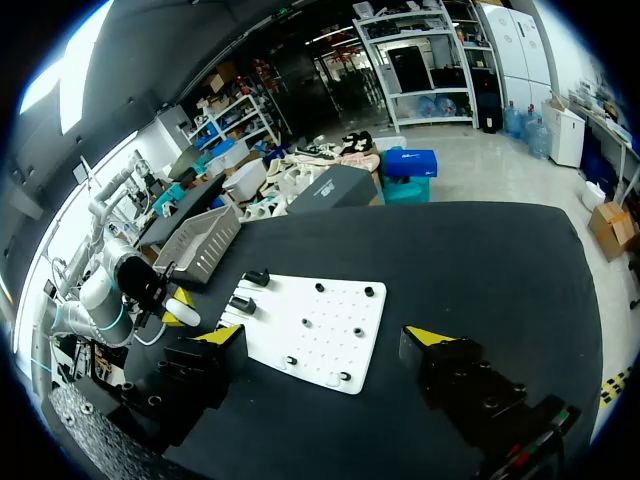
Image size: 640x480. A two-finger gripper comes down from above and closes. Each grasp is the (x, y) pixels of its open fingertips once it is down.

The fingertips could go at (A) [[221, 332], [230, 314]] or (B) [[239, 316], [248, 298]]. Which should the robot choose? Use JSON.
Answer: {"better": "B", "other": "misses"}

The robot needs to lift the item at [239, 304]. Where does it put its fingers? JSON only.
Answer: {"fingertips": [[242, 323], [252, 293]]}

